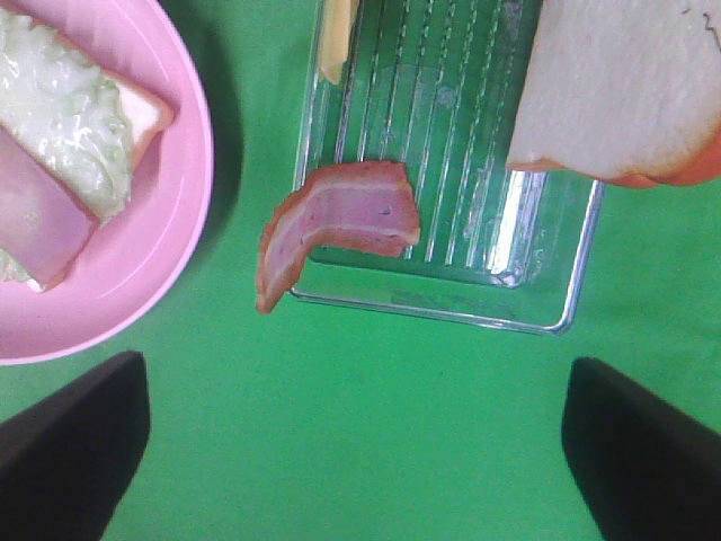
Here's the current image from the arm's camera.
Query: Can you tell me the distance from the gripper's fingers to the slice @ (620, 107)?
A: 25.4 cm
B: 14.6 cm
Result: B
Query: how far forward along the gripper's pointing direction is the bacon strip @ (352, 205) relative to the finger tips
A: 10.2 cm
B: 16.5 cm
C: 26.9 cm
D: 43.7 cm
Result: B
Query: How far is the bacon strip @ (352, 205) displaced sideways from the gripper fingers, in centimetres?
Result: Left: 0.1 cm.
